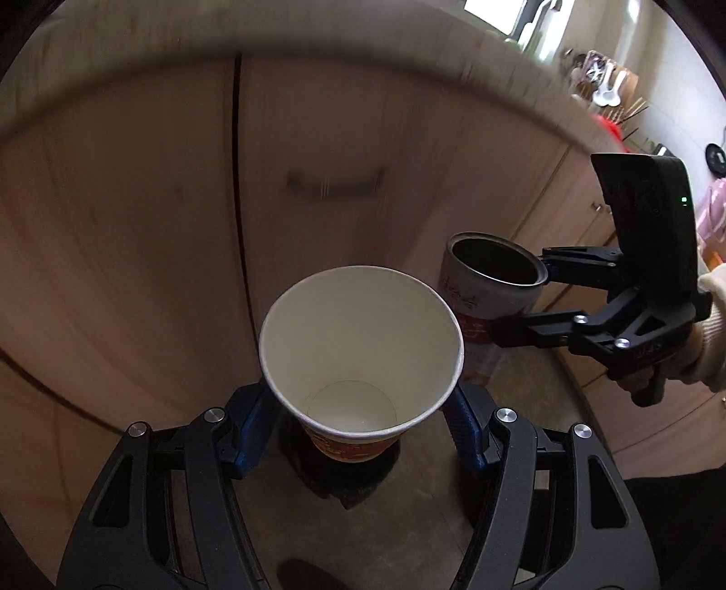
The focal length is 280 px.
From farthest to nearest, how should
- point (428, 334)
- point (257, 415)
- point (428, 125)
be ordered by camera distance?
point (428, 125), point (428, 334), point (257, 415)

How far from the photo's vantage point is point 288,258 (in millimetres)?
217

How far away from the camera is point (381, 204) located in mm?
208

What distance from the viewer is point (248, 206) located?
16.4 cm

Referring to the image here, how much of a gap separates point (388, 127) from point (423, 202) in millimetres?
84

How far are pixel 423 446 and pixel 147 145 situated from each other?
806 millimetres

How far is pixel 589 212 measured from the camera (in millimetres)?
392

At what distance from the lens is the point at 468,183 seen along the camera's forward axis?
22.1cm

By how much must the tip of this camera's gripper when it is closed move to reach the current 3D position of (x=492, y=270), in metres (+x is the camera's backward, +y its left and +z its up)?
(-0.036, -0.088, 0.051)

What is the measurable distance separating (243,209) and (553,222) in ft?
1.431

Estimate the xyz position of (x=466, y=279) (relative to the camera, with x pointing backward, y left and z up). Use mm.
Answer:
(-128, -53, 8)

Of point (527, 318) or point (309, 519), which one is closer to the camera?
point (527, 318)

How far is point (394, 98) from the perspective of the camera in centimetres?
13.6

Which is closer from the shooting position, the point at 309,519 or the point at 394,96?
the point at 394,96

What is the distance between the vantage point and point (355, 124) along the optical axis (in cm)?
14.4

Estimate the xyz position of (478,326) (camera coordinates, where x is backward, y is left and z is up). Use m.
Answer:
(-0.133, -0.061, -0.016)

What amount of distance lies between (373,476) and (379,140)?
502 mm

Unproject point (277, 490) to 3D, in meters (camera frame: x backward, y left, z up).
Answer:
(-0.530, 0.191, -0.466)

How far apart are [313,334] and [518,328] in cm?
9.8

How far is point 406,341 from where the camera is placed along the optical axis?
11.9 centimetres

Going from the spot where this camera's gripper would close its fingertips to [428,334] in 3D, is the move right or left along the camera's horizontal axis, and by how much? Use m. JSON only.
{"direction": "right", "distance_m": 0.028}

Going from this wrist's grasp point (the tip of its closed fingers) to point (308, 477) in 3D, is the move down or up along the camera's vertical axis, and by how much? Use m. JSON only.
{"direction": "down", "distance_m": 0.282}

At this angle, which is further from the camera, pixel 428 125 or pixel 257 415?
pixel 428 125

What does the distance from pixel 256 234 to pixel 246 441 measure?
0.497ft

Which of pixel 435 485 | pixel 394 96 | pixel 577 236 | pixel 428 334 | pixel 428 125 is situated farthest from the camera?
pixel 435 485

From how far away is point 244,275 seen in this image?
21.2 centimetres

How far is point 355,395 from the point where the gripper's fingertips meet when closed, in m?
0.015
